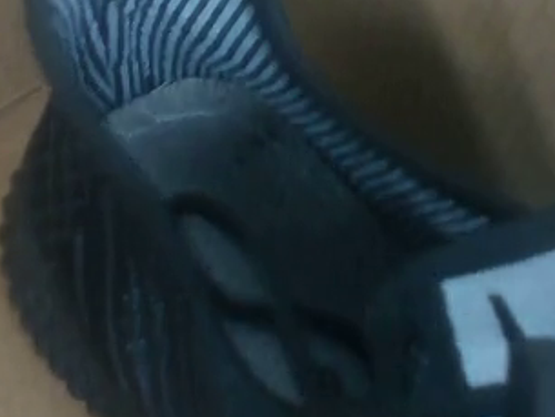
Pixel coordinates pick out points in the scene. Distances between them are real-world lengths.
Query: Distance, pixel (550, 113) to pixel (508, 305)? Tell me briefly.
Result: Around 7.2 cm, point to point.
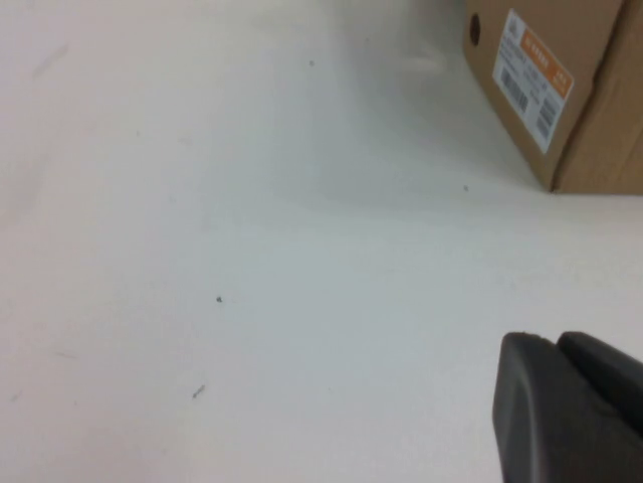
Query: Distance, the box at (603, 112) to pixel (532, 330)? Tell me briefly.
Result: Around 12.6 cm, point to point.
